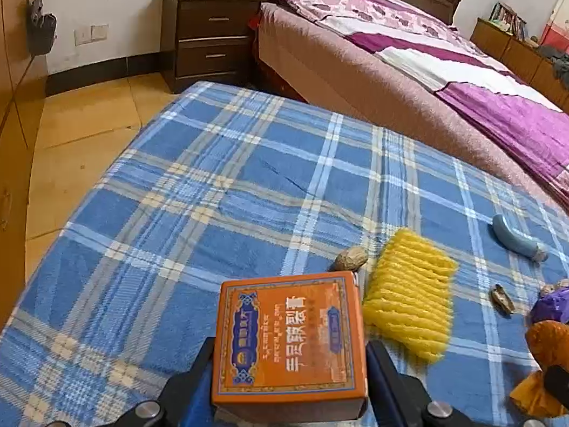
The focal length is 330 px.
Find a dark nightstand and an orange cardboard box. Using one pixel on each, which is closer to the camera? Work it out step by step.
Dark nightstand: pixel (208, 36), depth ≈ 122.8 cm
Orange cardboard box: pixel (289, 360), depth ≈ 9.8 cm
Comparison: 9.8 < 122.8
Closer: orange cardboard box
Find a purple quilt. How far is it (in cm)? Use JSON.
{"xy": [564, 158], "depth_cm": 63.1}
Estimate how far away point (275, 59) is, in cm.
127.0
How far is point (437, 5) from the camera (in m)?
1.890
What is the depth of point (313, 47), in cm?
106.7
